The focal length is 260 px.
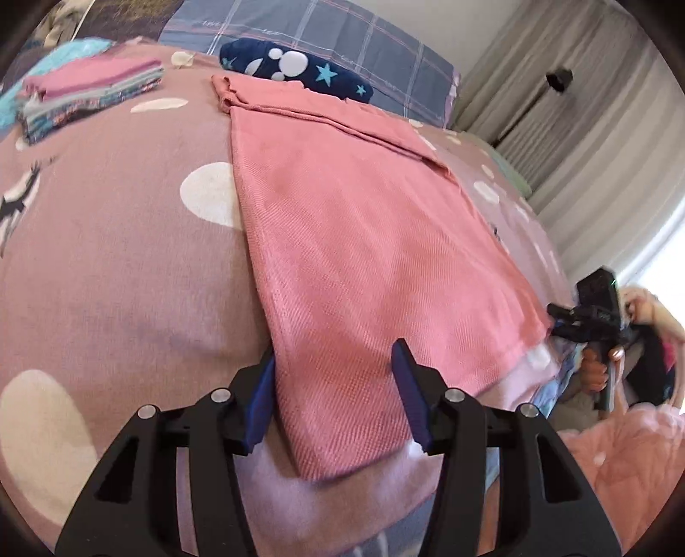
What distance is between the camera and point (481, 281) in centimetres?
21.1

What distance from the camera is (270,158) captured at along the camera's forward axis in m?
0.186

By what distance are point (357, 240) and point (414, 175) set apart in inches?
8.13

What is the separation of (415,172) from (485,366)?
27.2 centimetres

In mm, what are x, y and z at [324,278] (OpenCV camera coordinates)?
(-8, 0, 133)

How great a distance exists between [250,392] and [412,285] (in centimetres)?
11.9

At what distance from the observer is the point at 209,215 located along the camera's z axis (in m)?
0.130

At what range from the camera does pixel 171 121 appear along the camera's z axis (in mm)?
168

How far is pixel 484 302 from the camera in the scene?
19.3cm

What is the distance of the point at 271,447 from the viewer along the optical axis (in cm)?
8.1

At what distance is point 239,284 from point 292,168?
0.114 meters

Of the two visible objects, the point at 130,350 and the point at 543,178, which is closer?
the point at 130,350

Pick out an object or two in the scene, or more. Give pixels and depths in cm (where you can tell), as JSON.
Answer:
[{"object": "bedspread", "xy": [120, 266], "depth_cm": 8.9}, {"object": "pillowcase", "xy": [325, 38]}]

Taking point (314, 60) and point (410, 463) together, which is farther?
point (314, 60)

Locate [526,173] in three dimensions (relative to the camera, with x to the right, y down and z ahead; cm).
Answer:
(98.6, -55.9, 105.5)

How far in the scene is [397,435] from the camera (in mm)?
97

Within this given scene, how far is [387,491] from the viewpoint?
83 mm
